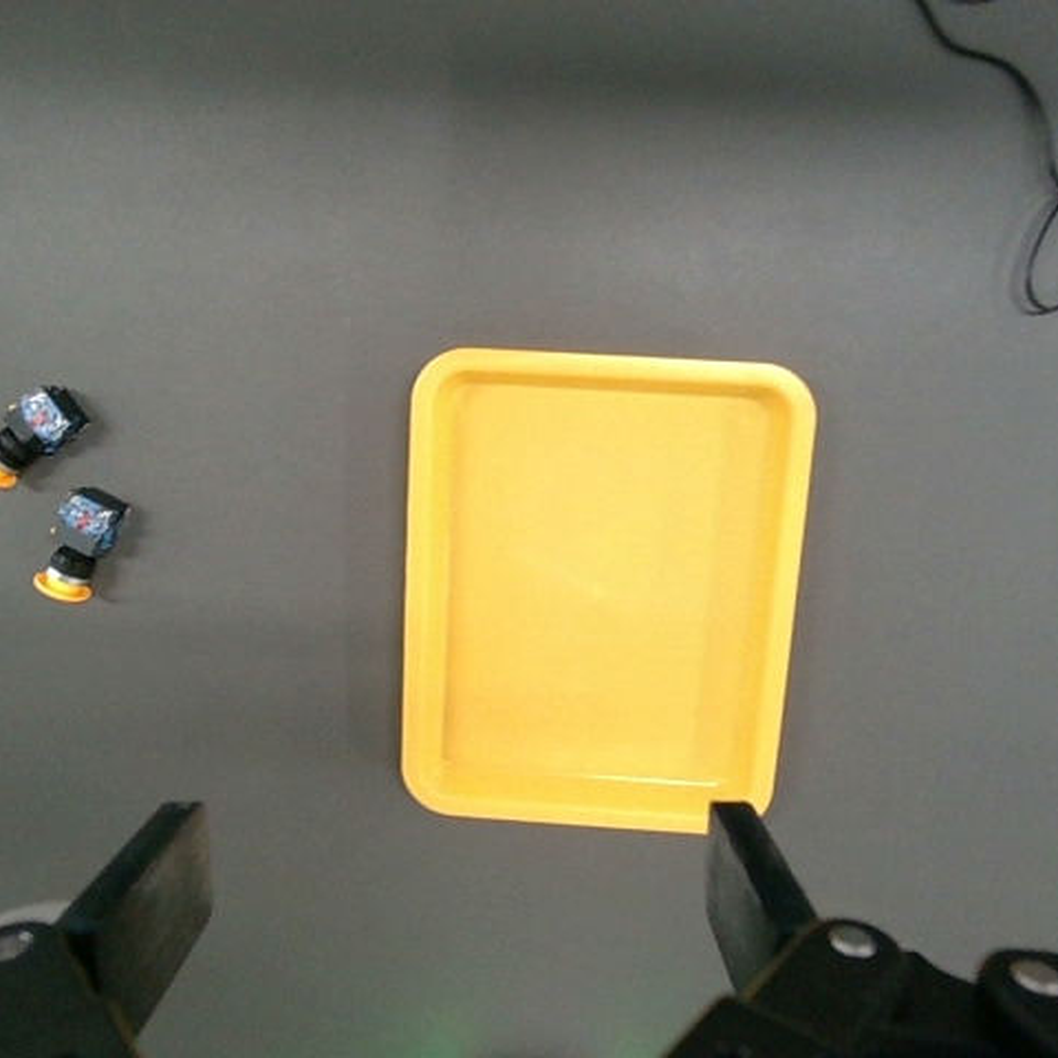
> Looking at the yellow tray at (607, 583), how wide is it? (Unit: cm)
26.7 cm
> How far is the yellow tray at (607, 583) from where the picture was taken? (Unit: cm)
61.3 cm
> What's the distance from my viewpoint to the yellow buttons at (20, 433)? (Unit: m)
0.596 m
